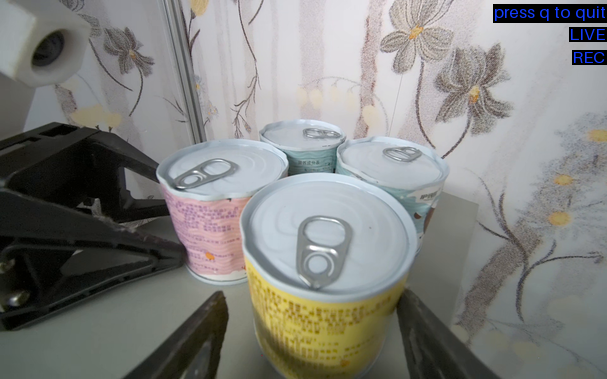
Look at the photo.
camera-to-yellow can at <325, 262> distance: 7.6 centimetres
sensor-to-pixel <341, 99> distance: 39.5 centimetres
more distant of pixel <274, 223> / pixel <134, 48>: pixel <134, 48>
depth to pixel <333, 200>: 10.9 centimetres
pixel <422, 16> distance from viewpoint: 28.6 centimetres
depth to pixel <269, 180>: 12.1 centimetres
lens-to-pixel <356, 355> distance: 8.2 centimetres
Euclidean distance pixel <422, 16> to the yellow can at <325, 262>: 34.5 centimetres
